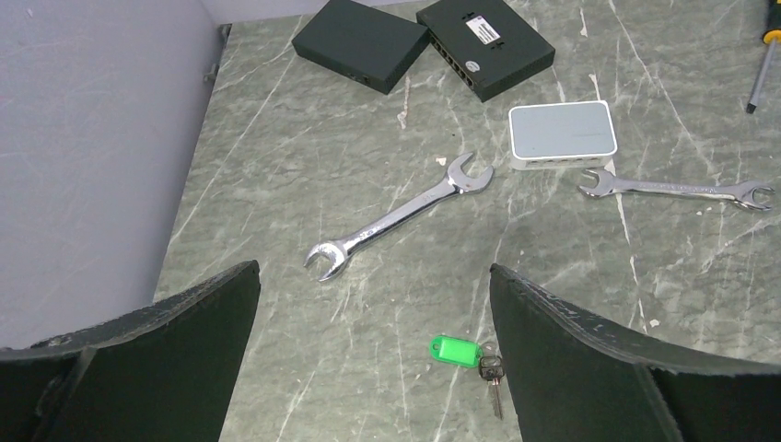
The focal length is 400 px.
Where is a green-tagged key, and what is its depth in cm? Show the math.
Location: (454, 350)
Edge pixels: (430, 345), (481, 357)
Size in the image = sqrt((481 - 430)**2 + (357 - 345)**2) = 52 px
Physical size ~ 4.7 cm
Depth = focal length * physical size / size in the image = 400 * 4.7 / 52 = 36.2 cm
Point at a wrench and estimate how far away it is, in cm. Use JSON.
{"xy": [736, 193], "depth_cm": 38.0}
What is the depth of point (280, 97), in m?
0.54
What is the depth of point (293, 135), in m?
0.51
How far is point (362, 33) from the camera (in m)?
0.52
